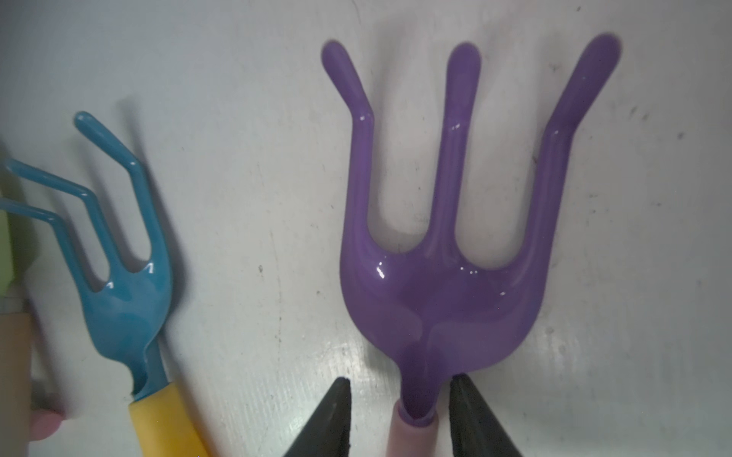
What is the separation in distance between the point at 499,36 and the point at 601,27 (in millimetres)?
28

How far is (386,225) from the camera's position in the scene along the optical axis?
95 millimetres

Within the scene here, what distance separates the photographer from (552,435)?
0.090 meters

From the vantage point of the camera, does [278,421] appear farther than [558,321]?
Yes

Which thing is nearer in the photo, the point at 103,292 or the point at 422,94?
the point at 422,94

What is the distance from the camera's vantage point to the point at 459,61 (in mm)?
85

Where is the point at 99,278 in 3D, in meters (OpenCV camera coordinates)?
(-0.147, 0.020, 0.133)

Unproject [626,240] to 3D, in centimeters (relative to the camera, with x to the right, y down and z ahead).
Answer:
(7.7, 0.1, 8.0)

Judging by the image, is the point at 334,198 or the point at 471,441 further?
the point at 334,198

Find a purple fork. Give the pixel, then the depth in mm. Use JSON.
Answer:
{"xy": [440, 300], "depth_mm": 84}

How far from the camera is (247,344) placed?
0.385ft

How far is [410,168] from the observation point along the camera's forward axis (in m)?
0.092

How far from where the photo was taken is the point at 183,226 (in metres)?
0.119

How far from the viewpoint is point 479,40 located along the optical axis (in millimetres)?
83

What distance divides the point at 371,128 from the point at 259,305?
0.086m

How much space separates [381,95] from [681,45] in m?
0.088

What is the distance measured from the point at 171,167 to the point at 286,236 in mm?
65

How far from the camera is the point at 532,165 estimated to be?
0.083 meters
